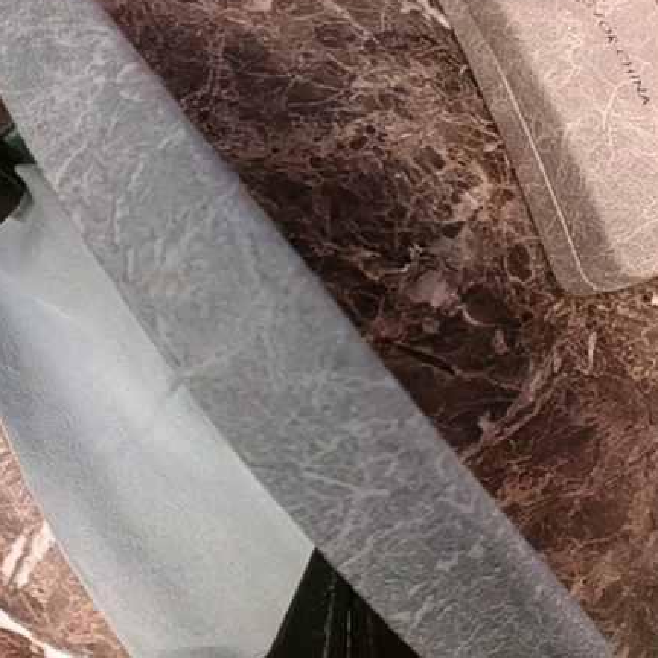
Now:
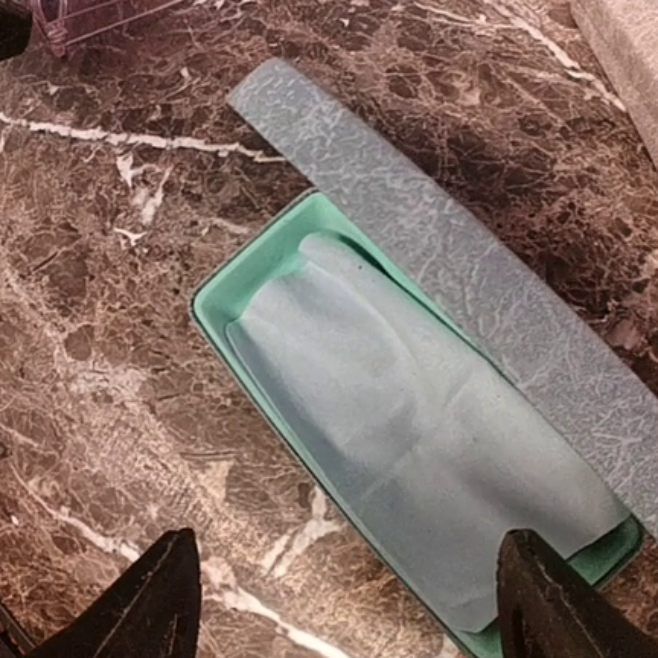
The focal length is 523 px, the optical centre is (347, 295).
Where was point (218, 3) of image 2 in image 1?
out of view
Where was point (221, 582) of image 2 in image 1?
out of view
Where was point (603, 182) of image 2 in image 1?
[413, 104]
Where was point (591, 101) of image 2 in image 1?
[409, 14]
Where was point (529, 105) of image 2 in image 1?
[330, 14]
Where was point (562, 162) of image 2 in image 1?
[364, 78]
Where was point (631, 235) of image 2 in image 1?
[444, 168]
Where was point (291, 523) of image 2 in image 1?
[26, 521]
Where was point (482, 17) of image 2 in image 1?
out of view
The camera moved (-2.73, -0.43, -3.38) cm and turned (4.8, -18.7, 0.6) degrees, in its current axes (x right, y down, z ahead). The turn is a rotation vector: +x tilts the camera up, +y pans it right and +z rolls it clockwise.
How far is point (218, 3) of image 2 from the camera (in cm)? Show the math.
In image 1: out of view, so can't triangulate
Estimated depth ≈ 24.3 cm
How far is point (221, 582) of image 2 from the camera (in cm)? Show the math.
In image 1: out of view, so can't triangulate
Estimated depth ≈ 16.3 cm
